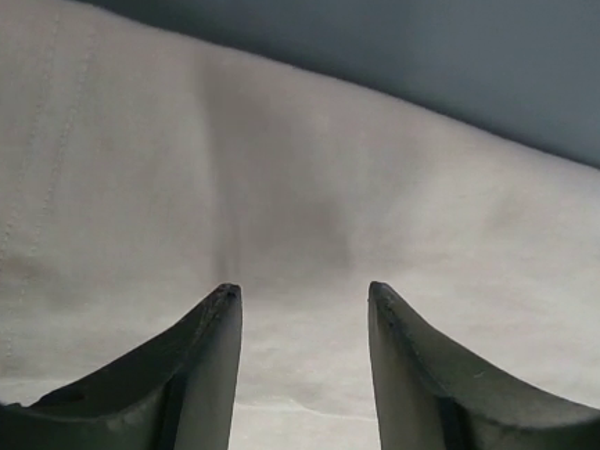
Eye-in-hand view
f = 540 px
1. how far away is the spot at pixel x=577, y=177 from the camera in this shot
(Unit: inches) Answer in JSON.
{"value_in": 6.4}
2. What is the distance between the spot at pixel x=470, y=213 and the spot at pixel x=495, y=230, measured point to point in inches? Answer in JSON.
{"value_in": 0.4}
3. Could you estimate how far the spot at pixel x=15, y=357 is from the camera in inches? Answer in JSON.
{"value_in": 6.1}
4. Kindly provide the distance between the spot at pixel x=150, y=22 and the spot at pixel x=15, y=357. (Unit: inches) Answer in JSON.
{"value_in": 4.0}
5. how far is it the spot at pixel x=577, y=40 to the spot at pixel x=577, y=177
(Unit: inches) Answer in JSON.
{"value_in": 1.6}
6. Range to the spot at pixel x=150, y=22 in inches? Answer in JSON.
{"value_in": 4.9}
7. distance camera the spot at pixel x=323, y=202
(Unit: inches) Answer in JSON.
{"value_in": 6.0}
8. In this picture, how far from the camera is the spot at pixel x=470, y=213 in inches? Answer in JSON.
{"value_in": 6.4}
